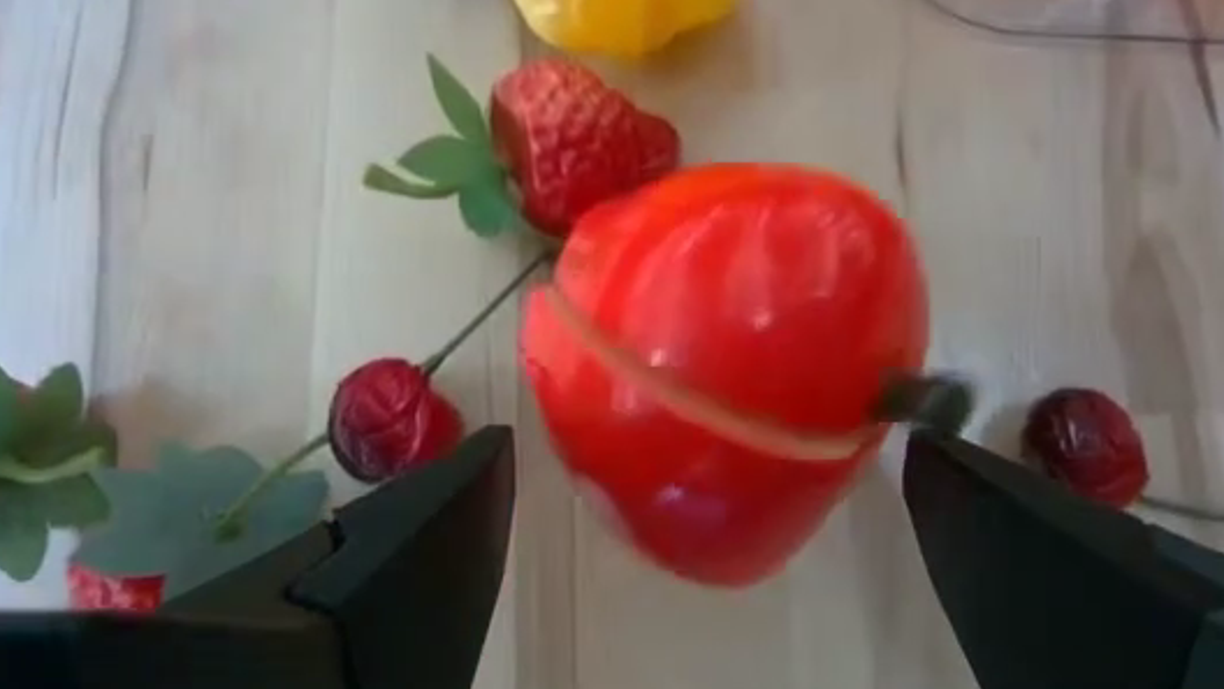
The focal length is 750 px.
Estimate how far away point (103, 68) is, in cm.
17.8
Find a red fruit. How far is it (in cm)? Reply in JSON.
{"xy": [392, 423], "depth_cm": 13.1}
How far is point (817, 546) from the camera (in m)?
0.131
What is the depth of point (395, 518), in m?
0.075
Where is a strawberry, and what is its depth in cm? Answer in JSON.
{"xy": [569, 142], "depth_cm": 12.8}
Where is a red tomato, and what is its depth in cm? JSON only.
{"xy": [738, 277], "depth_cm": 8.8}
